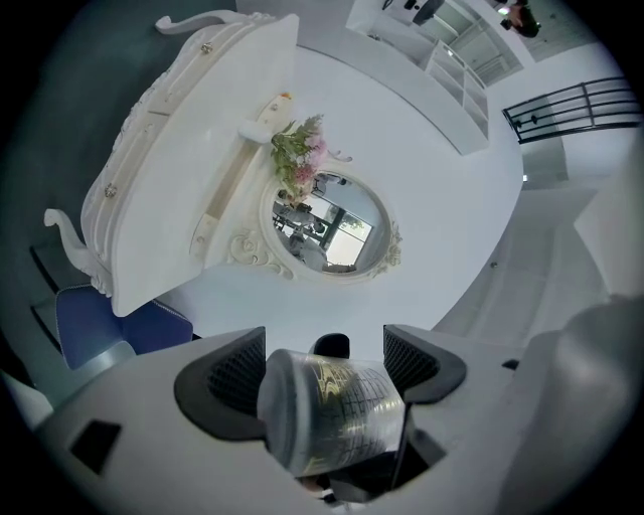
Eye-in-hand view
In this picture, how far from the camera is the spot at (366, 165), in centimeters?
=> It's about 62.4cm away.
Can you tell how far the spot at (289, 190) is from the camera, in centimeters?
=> 48.2cm.
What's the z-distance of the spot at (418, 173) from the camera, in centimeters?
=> Approximately 69.0cm.
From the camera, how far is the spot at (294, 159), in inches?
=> I'd say 14.9in.
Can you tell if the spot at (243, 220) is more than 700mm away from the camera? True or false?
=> false
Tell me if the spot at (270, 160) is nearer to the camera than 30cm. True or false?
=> false
